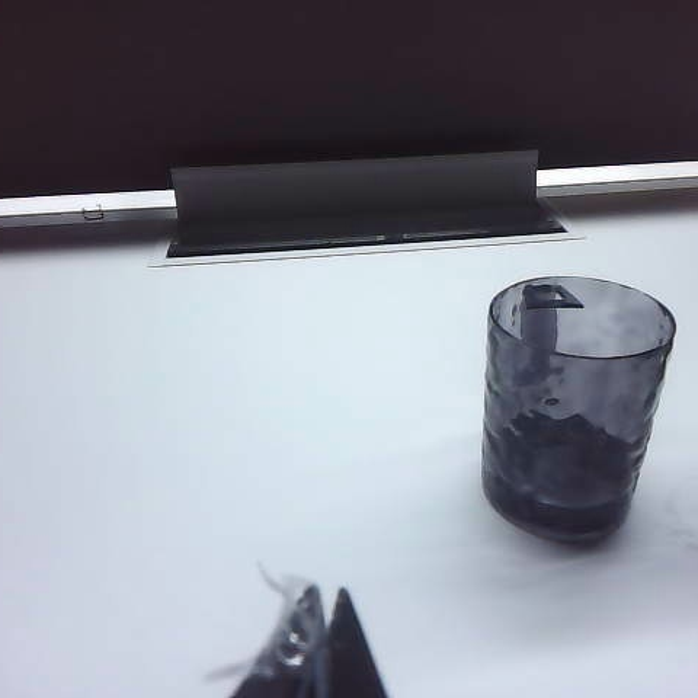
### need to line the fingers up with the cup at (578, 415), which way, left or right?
right

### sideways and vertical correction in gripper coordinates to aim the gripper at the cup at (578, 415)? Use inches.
3.3 in right and 2.8 in down

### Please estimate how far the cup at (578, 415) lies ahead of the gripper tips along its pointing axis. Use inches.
6.1 in

